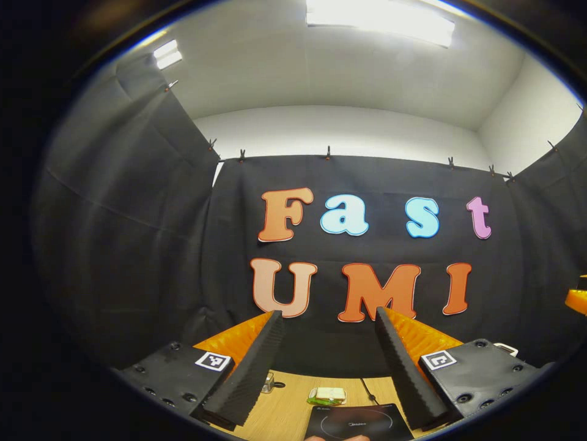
[request] Report the point-to-point distance between the spot at pixel (239, 285) and the spot at pixel (304, 127). Give it in cm.
[reply] 204.7cm
[request] Can you tell me which is farther away, the spot at pixel (191, 305) or the spot at pixel (221, 226)?
[reply] The spot at pixel (221, 226)
[request] Compute the depth of the spot at pixel (239, 285) in camera coordinates. Give it in cm.
[reply] 86.2cm
[request] Guess how far the spot at pixel (304, 127) is from the lens. Give it in cm.
[reply] 209.5cm
[request] Give an estimate of the distance between the spot at pixel (348, 174) and the spot at pixel (350, 302). Give it in cm.
[reply] 68.1cm
[request] Depth comparison between the spot at pixel (348, 174) and the spot at pixel (350, 302): which is farther?
[reply] The spot at pixel (348, 174)
